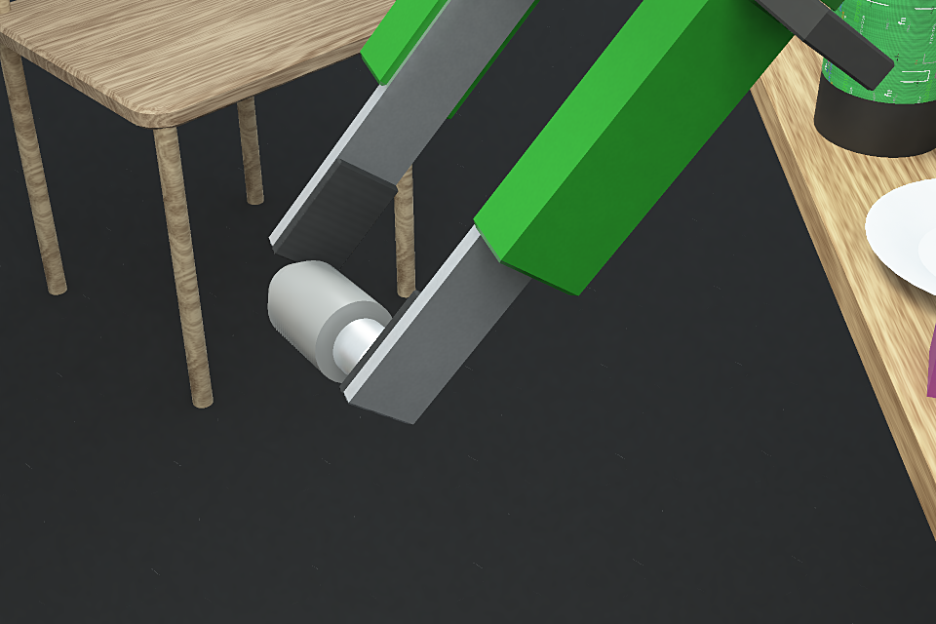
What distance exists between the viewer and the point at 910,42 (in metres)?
0.900

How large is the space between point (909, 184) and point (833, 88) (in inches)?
3.86

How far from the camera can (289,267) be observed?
0.310 m

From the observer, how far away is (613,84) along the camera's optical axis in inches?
9.69

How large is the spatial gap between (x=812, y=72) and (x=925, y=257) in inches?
10.05

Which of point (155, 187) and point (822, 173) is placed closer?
point (822, 173)

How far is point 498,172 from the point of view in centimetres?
248.6

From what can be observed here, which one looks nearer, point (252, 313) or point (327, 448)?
point (327, 448)

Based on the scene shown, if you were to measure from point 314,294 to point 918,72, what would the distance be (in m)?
0.710

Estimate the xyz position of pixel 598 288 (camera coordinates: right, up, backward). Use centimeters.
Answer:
(20.1, 3.7, -219.6)

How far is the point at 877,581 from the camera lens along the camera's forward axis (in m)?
1.695

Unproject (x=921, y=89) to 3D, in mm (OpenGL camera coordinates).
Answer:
(293, 144, -920)

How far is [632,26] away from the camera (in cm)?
24.7

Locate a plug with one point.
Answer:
[325,316]

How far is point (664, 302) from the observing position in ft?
7.100

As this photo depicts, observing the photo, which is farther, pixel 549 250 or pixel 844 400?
pixel 844 400

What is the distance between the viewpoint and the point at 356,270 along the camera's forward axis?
7.335ft

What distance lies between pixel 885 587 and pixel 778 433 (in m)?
0.291
